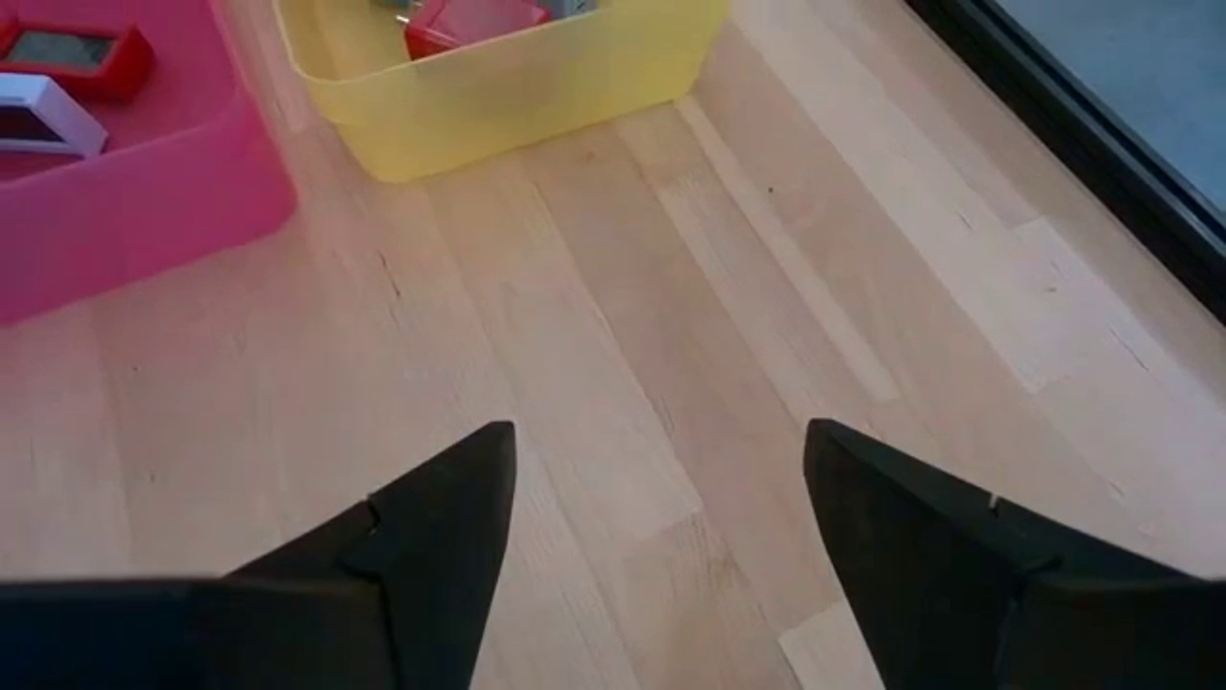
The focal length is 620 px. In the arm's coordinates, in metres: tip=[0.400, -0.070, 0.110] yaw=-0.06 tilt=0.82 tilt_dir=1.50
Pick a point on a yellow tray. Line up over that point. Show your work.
Yellow tray: pixel (441, 112)
Spot straight below the gripper: (637, 551)
Offset right in the picture ≈ -0.079 m
Offset up in the picture ≈ 0.165 m
Picture right, in the arm's axes = (cos(yaw), sin(yaw)) = (cos(-0.06), sin(-0.06)) = (0.998, -0.060)
Picture up, in the arm's axes = (-sin(yaw), cos(yaw)) = (0.060, 0.998)
Move = offset right · picture right + offset up · picture up = -0.079 · (0.998, -0.060) + 0.165 · (0.060, 0.998) = (-0.069, 0.169) m
Goal = tip + move = (0.400, -0.070) + (-0.069, 0.169) = (0.331, 0.099) m
Length of the move = √((-0.069)² + 0.169²) = 0.183 m
Lined up already (within 0.02 m)? 0.183 ≥ 0.02, so no
